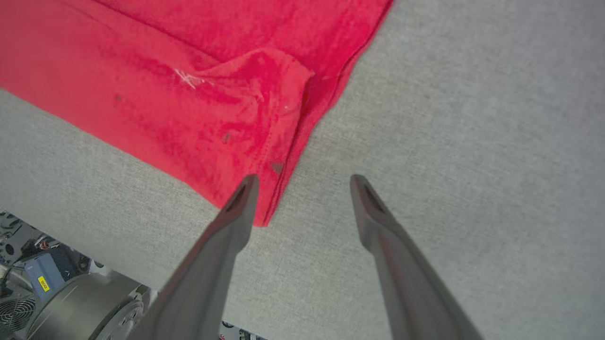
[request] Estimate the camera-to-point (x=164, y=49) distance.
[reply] 5.3 in
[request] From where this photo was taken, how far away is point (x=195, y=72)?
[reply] 5.3 in
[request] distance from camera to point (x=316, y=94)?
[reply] 5.3 in
